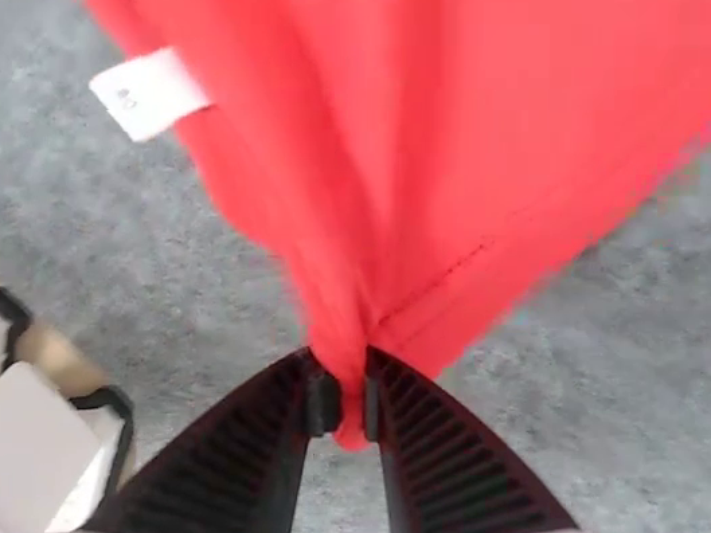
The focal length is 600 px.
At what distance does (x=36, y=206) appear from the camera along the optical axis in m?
0.207

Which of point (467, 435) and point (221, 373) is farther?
point (221, 373)

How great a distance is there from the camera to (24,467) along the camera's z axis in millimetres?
184

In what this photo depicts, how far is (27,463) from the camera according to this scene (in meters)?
0.186

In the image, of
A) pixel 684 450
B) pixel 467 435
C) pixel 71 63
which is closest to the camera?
pixel 467 435

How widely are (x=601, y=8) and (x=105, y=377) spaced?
210 mm

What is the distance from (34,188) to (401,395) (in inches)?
5.92

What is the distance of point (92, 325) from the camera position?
22.6 cm

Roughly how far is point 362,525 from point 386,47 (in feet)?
0.651

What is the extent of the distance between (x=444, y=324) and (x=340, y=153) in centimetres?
6.3

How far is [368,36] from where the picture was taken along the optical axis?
0.158m

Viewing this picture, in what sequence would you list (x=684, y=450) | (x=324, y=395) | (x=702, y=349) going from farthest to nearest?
(x=684, y=450) > (x=702, y=349) > (x=324, y=395)

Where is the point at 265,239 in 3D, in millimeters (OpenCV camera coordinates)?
(-29, -9, 199)

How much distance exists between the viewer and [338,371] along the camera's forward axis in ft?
0.420

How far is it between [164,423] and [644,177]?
196 mm

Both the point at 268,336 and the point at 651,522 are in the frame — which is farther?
the point at 651,522

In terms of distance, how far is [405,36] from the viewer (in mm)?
158

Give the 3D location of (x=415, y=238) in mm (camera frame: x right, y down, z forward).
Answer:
(18, -8, 181)

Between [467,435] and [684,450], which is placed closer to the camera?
[467,435]

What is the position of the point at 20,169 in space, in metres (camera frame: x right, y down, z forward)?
(-0.107, -0.031, 0.201)

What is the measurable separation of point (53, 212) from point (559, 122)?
163 mm

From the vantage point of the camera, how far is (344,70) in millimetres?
163

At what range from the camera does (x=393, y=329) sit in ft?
0.613
